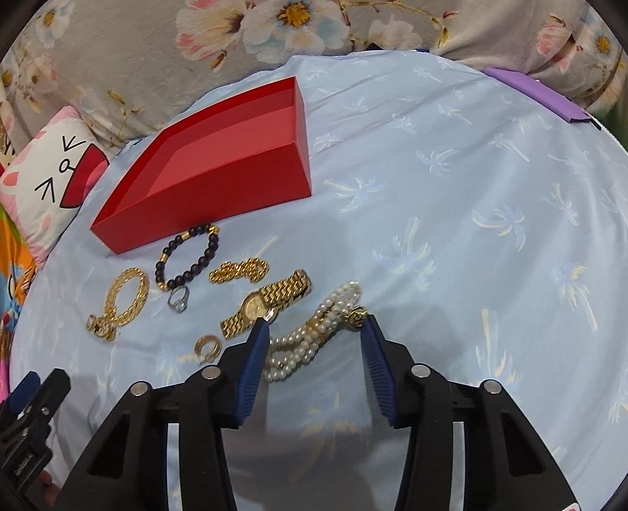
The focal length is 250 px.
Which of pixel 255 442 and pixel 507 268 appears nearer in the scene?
pixel 255 442

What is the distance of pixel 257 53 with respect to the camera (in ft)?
1.372

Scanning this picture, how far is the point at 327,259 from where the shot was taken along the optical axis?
156mm

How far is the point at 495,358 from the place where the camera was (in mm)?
94

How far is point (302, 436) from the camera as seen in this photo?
9.6 cm

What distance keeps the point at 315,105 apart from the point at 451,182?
0.241 m

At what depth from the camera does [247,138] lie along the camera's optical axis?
0.993 ft

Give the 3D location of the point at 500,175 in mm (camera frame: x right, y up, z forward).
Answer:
(157, 69, 162)

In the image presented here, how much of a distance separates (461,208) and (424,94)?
258 millimetres

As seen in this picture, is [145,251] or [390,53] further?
[390,53]

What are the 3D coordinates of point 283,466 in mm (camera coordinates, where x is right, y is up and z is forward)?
(-15, -100, 88)

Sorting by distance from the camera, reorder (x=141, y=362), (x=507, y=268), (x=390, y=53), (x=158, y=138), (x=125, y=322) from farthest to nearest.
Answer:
(x=390, y=53) → (x=158, y=138) → (x=125, y=322) → (x=141, y=362) → (x=507, y=268)

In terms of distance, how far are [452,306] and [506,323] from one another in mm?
34

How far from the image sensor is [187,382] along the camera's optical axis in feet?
0.221

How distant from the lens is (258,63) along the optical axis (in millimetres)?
445

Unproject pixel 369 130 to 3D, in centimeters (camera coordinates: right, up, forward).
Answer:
(5.9, 13.4, 24.2)

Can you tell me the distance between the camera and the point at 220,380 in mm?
71

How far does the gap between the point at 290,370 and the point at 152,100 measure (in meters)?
0.691

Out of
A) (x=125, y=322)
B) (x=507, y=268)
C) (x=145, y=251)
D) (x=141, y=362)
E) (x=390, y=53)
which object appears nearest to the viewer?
(x=507, y=268)

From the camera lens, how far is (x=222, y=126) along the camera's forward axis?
0.353 metres

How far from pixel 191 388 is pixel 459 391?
3.53 inches

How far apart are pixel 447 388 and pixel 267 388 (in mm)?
88

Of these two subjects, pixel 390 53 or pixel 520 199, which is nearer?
pixel 520 199
